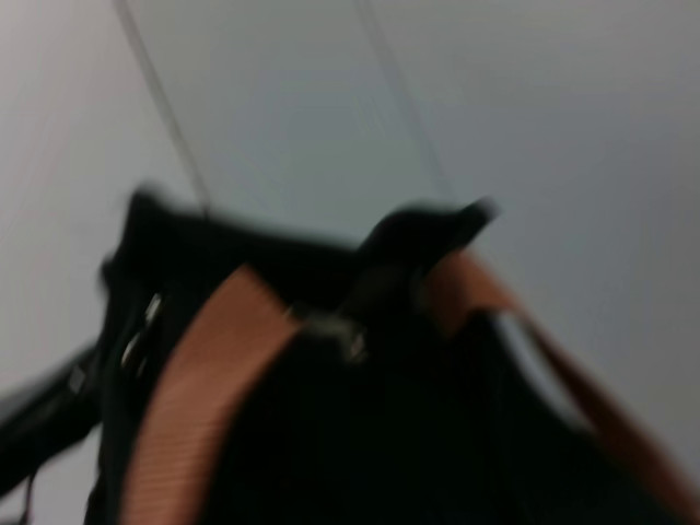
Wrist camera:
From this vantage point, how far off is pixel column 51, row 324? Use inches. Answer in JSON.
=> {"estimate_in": 29.2}
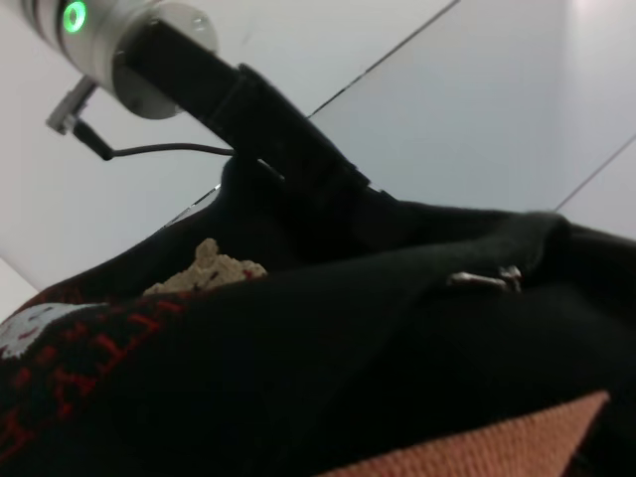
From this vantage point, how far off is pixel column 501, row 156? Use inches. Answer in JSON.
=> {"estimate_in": 29.9}
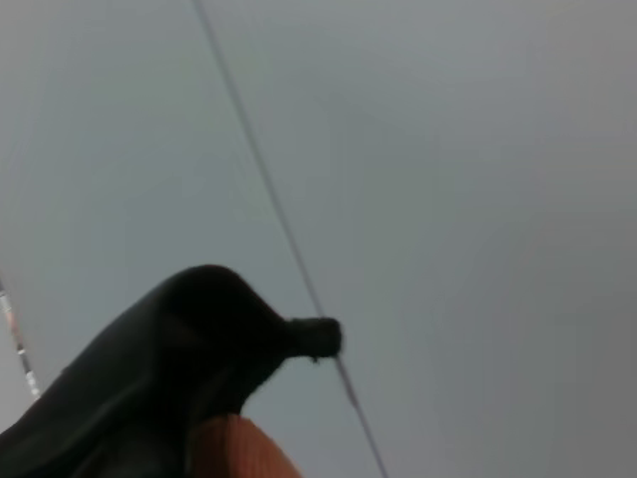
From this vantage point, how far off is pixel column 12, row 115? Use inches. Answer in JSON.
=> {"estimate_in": 30.9}
